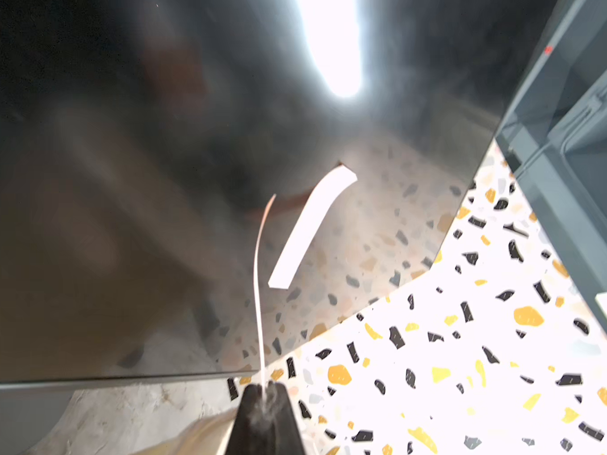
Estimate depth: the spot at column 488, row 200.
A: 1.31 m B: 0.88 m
B
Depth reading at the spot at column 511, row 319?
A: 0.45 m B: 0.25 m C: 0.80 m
C
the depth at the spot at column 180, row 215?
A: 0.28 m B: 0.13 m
B
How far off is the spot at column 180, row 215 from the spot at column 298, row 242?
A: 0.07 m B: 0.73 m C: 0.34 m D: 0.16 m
A
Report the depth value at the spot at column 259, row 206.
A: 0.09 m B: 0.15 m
B
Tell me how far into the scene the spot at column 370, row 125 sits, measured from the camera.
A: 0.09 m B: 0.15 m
B
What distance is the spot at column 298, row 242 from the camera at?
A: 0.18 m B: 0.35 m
A
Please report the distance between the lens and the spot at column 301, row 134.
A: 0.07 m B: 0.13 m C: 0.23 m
B
